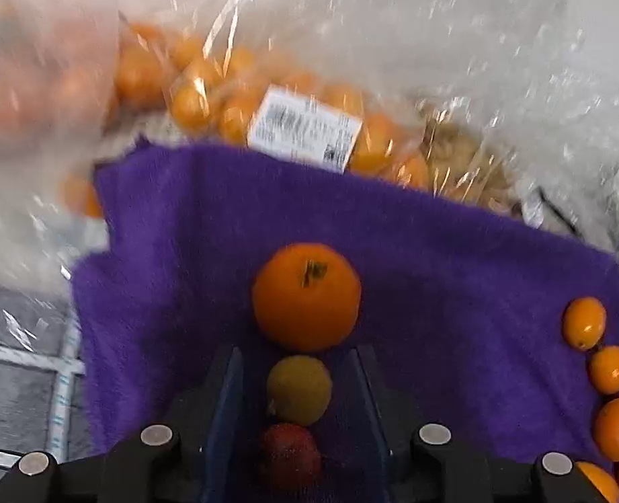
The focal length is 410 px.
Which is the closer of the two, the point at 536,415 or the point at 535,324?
the point at 536,415

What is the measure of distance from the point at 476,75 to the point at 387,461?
288 mm

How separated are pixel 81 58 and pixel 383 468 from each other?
0.686 ft

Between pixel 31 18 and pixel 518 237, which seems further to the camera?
pixel 518 237

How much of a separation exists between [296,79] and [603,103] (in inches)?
10.81

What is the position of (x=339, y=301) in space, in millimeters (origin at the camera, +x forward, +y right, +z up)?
(151, 11, -18)

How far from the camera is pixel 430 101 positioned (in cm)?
27.3

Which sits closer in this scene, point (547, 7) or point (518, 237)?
point (518, 237)

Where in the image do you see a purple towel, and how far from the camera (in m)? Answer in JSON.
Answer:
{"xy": [436, 269], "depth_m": 0.222}

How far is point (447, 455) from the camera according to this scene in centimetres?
6.8

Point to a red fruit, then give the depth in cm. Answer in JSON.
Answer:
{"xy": [290, 454], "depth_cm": 12.3}

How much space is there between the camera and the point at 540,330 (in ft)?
0.76

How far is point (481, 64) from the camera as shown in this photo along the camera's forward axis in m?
0.27

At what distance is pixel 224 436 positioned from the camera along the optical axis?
0.267 feet

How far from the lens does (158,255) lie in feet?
0.44

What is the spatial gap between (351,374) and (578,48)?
38.4 cm

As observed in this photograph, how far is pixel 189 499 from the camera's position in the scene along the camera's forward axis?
0.06 meters

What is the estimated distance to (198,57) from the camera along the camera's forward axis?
0.21m

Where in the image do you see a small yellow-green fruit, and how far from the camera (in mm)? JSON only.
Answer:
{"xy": [300, 389], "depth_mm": 135}

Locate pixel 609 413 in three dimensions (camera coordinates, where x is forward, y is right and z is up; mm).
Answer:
(190, 185, -98)
